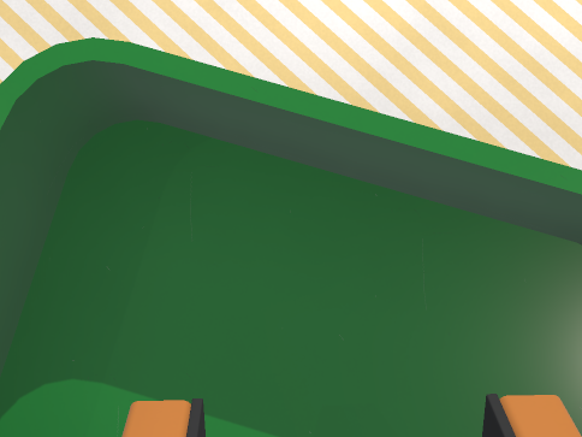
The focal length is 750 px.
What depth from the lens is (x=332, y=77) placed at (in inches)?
8.18

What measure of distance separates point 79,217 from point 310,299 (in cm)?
6.5

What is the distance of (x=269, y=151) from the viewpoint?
0.648 feet

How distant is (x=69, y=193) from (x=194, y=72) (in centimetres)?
6.6

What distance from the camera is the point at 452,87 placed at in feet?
0.68

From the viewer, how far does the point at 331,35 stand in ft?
0.69

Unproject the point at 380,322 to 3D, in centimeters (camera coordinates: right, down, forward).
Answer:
(2.3, 2.7, 19.8)

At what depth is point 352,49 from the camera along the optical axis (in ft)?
0.69

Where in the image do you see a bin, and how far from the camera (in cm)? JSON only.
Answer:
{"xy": [271, 305], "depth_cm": 19.8}

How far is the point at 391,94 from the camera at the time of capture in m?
0.21

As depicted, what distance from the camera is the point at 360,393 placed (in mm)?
196

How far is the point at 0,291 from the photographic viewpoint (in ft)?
0.58

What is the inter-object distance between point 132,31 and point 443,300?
0.11 metres

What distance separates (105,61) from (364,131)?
2.16 inches

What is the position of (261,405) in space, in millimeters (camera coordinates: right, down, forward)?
(-8, 48, 195)
